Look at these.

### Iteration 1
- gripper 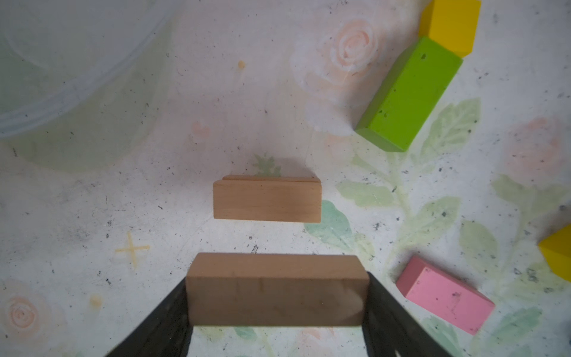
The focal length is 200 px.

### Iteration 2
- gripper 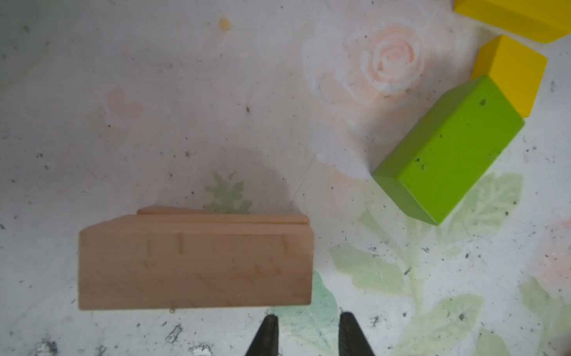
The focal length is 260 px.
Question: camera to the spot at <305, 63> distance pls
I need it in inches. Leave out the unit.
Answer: 5.2

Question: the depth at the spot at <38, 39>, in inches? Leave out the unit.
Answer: 5.0

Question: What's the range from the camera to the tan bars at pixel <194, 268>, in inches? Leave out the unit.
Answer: 3.5

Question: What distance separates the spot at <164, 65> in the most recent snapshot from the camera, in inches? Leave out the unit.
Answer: 5.1

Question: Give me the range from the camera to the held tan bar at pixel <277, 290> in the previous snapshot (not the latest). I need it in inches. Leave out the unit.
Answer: 3.2

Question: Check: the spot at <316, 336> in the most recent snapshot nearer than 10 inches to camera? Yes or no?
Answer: Yes.

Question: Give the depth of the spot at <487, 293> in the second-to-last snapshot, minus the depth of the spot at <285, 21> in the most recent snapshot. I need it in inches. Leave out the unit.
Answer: 1.2

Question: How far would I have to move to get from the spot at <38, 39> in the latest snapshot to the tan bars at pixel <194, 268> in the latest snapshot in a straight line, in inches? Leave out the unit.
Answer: 4.8

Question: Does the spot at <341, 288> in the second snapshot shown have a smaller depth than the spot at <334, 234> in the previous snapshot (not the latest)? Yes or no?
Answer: Yes.

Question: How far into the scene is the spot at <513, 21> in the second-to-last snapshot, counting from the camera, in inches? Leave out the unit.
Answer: 5.6

